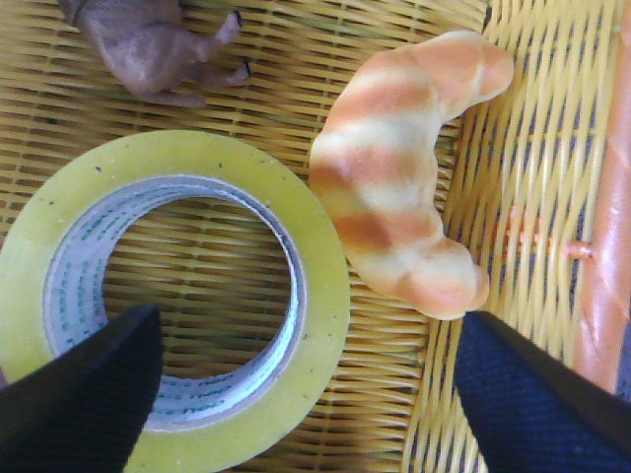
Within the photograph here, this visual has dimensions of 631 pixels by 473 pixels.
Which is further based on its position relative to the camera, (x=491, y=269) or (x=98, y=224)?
(x=491, y=269)

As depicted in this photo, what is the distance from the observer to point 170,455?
153 millimetres

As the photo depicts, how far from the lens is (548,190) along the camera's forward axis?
0.18 m

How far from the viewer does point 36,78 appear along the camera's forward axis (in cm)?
20.2

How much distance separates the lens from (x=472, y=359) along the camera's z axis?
10.8 centimetres

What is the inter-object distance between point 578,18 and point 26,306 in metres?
0.21

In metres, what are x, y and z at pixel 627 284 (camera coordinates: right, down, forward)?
(0.104, 0.020, 0.161)

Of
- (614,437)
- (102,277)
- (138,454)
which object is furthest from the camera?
(102,277)

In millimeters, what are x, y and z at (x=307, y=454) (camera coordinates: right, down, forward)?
(-2, 102, 216)

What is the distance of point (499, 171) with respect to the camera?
19.8cm

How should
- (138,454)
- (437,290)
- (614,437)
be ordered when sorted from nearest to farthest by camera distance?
(614,437) → (138,454) → (437,290)

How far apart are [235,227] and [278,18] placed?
0.09 metres

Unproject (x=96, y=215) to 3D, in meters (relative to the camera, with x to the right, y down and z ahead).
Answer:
(-0.070, -0.003, 0.158)

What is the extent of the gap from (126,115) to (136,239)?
5.3 centimetres

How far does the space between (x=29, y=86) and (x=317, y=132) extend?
4.76 inches

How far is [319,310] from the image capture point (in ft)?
0.53

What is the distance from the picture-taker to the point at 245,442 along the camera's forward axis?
15.6cm

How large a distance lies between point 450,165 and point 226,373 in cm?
13.5

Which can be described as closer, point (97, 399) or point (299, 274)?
point (97, 399)

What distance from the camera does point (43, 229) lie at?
0.15 meters

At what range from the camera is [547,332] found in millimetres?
173

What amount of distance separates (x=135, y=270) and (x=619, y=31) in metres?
0.20

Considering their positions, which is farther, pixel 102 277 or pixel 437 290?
pixel 102 277
